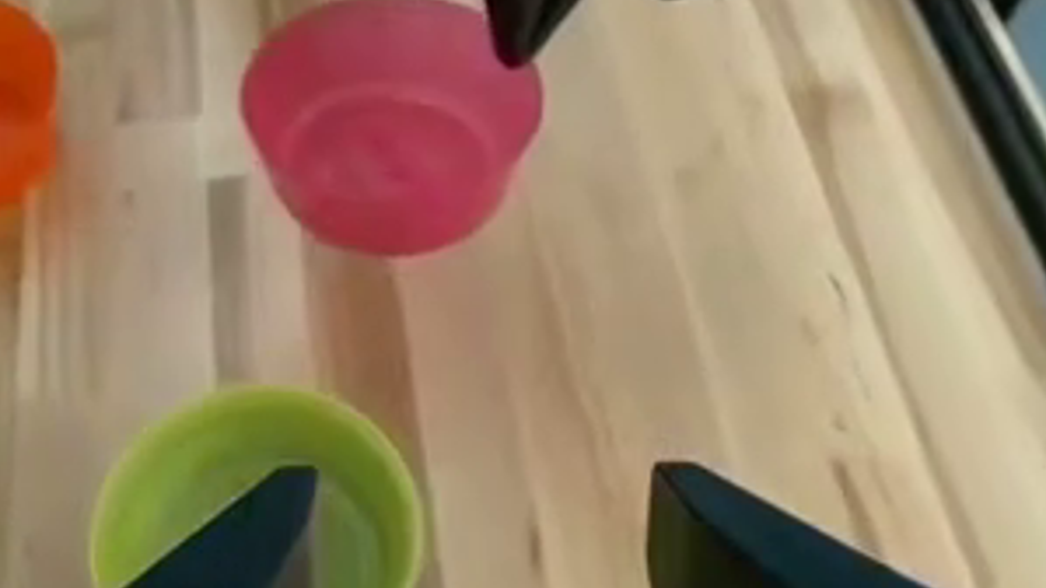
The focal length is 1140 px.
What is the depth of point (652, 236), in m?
0.568
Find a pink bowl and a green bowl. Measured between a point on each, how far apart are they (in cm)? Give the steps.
Pink bowl: at (390, 110), depth ≈ 48.6 cm
Green bowl: at (257, 432), depth ≈ 43.7 cm
Offset across the image ≈ 14.2 cm
Depth offset = 48.6 − 43.7 = 4.9 cm
Straight-line distance = √(offset across the image² + depth offset²) = √(14.2² + 4.9²) = 15.0 cm
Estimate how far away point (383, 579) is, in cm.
41.8
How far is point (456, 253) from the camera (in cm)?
55.8
